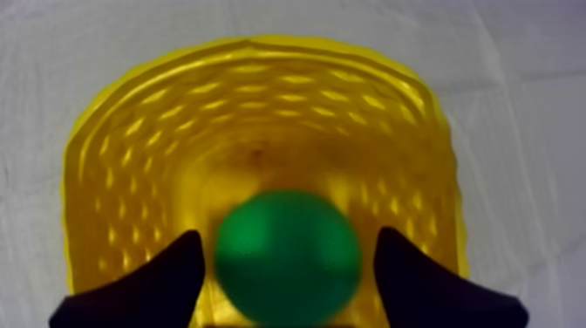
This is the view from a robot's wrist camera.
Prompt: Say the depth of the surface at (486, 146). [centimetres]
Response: 25.8 centimetres from the camera.

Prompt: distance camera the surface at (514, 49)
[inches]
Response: Somewhere near 11.1 inches.

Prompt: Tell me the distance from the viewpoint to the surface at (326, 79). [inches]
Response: That's 6.9 inches.

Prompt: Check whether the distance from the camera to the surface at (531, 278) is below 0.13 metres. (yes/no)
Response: no

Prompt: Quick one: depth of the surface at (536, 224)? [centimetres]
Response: It's roughly 25.0 centimetres from the lens.

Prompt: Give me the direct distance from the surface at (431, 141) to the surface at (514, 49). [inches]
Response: Close to 8.9 inches.

